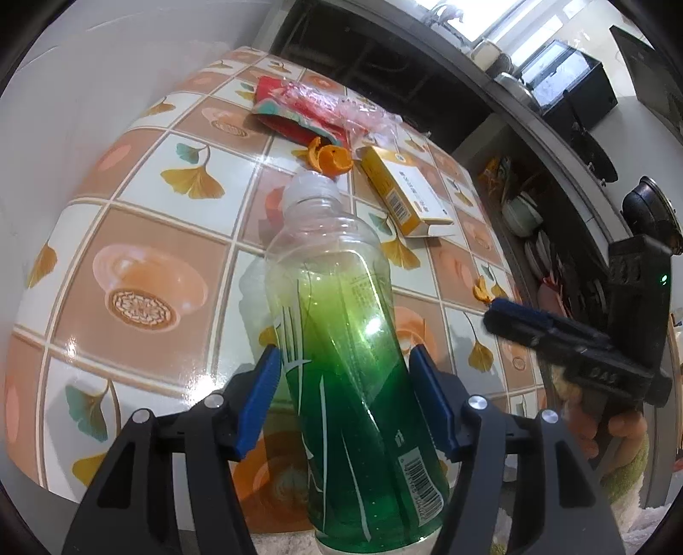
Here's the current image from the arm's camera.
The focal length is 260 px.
In terms of distance from the camera, by what margin does the surface at 298,152 exceed the surface at 121,236?
Answer: 0.138 meters
In terms of distance from the camera, by what margin does the surface at 380,197 exceed the surface at 276,202?
Answer: 0.084 meters
In terms of distance from the camera, by what margin does the surface at 372,203 exceed the surface at 186,288?
Answer: 0.141 meters
